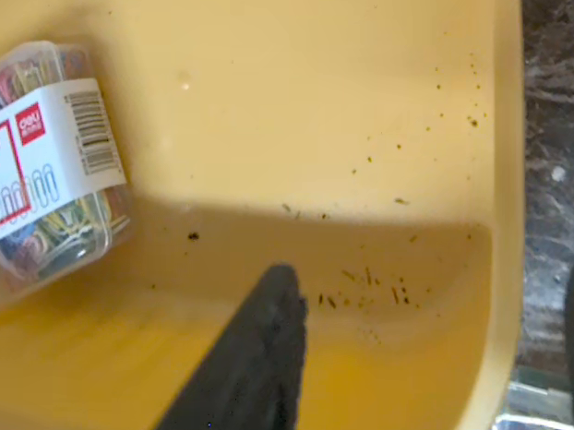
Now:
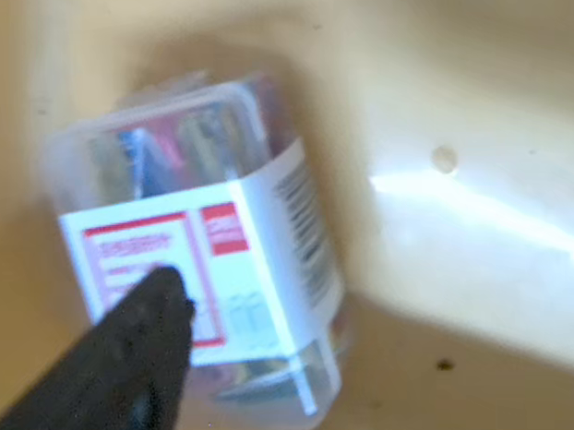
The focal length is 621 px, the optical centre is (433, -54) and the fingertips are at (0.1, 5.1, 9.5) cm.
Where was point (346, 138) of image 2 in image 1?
[128, 83]
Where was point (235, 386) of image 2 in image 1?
[43, 257]
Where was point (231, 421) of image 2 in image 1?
[34, 275]
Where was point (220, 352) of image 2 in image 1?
[25, 217]
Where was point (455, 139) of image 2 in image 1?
[188, 66]
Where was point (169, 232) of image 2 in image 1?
out of view
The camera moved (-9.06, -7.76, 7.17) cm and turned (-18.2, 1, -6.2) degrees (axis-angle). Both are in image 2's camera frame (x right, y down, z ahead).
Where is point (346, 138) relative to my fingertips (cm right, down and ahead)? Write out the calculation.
Same point in image 1: (128, 83)
Lens distortion: small
With the camera's turn undone = (128, 83) rotated by (18.2, -1, 6.2) degrees = (115, -150)
Shift in y = -150 - 138 = -288 px
Pixels from centre = -150 - (-54) = -96 px
Depth = (focal length × move down - pixels from centre × move ahead) / shift = (621 × (-7.76) - (-96) × 7.17) / (-288) = (-4818.96 - (-688.32)) / (-288) = -4130.64 / (-288) = 14.3 cm
Right of the camera ≈ -2.0 cm
Down from the camera ≈ 4.1 cm
From the fingertips = (right, down, depth) - fingertips = (-2.0, 4.1, 14.3) - (0.1, 5.1, 9.5) = (-2.1, -1.0, 4.8) cm
Would the fingertips close on that exact spot? no
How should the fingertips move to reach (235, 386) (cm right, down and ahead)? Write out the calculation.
Same point in image 1: (43, 257)
Lens distortion: small
With the camera's turn undone = (43, 257) rotated by (18.2, -1, 6.2) degrees = (44, 1)
Shift in y = 1 - 386 = -385 px
Pixels from centre = 1 - (-54) = 55 px
Depth = (focal length × move down - pixels from centre × move ahead) / shift = (621 × (-7.76) - 55 × 7.17) / (-385) = (-4818.96 - 394.35) / (-385) = -5213.31 / (-385) = 13.5 cm
Right of the camera ≈ -4.3 cm
Down from the camera ≈ 8.9 cm
From the fingertips = (right, down, depth) - fingertips = (-4.3, 8.9, 13.5) - (0.1, 5.1, 9.5) = (-4.4, 3.8, 4.0) cm
Would the fingertips close on that exact spot? no
